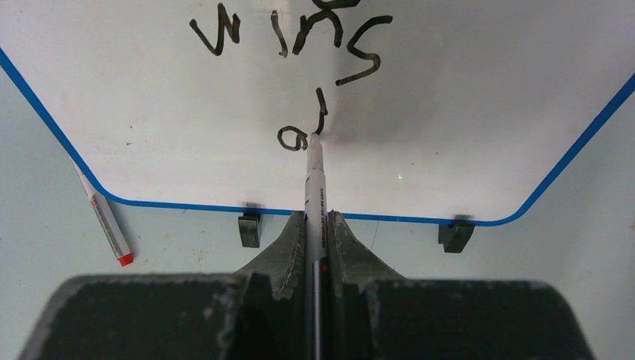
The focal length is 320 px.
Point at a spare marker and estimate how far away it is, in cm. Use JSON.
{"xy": [105, 221], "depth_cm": 24.7}
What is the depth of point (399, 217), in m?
0.231
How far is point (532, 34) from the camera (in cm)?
13.1
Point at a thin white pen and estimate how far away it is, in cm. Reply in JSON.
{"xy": [314, 176], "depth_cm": 15.5}
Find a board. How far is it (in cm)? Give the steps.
Position in the image: (479, 112)
Endpoints: (40, 111), (600, 111)
Span in pixels = 600 - 40 = 560 px
True span ≈ 29.3 cm
Depth = focal length · true span / span in pixels = 320 · 29.3 / 560 = 16.7 cm
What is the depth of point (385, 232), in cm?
25.6
